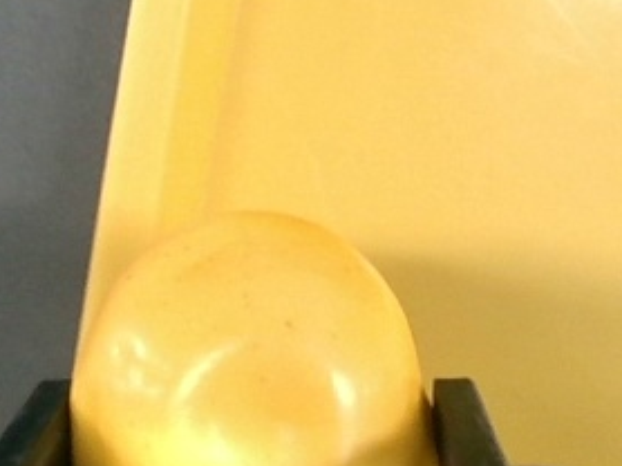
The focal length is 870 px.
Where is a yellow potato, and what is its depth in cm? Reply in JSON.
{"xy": [253, 455], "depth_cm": 13.5}
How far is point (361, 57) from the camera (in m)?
0.241
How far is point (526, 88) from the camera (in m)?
0.247
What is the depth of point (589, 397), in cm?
25.7
